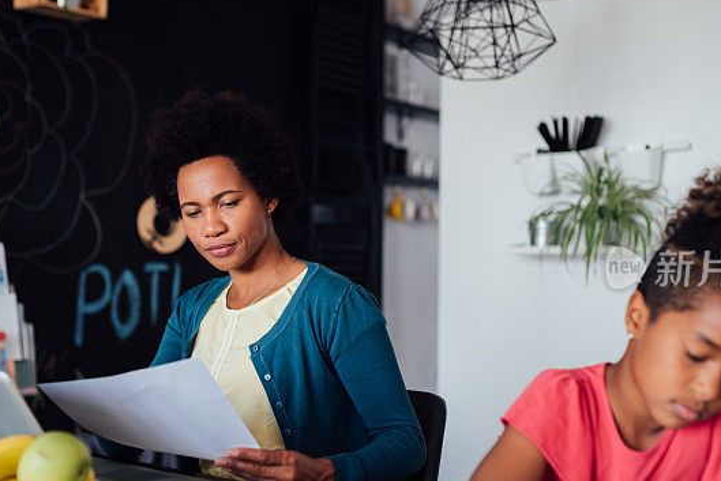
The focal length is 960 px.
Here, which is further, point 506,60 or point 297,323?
point 506,60

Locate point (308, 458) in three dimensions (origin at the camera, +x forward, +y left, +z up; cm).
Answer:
(142, 8, -33)

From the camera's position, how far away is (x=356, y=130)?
15.6ft

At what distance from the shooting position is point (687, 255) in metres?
1.18

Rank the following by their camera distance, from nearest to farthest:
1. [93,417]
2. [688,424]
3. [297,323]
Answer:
[688,424]
[93,417]
[297,323]

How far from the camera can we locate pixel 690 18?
124 inches

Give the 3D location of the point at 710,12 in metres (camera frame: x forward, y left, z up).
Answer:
(3.12, -1.13, 0.74)

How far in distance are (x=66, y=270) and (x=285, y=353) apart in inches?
71.6

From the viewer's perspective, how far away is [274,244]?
1879mm

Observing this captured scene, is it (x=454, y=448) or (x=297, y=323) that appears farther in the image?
(x=454, y=448)

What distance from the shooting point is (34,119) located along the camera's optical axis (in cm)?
322

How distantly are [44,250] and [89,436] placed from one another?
1.55 metres

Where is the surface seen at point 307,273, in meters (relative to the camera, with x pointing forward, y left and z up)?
(1.82, 0.10, -0.06)

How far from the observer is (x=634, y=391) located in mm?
1206

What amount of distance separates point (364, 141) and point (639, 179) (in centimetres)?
184

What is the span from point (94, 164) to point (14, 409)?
2428mm

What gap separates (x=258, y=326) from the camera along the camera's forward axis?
179 cm

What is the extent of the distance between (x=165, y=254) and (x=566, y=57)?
1675mm

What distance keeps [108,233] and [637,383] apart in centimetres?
262

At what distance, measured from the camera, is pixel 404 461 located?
157 cm

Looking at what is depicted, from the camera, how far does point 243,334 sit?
1.80m

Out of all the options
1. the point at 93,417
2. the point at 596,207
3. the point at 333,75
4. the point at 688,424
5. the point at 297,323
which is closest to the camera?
the point at 688,424

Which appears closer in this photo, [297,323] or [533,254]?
[297,323]
